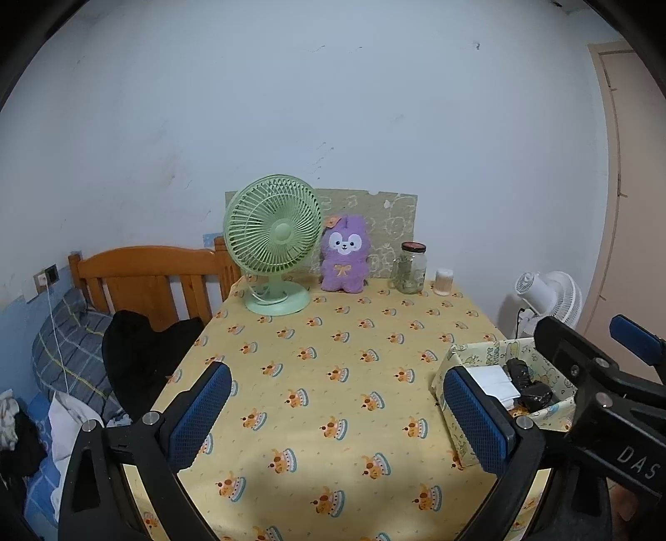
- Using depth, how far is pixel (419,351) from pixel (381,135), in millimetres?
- ~602 millimetres
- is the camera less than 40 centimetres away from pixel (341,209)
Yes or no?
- no
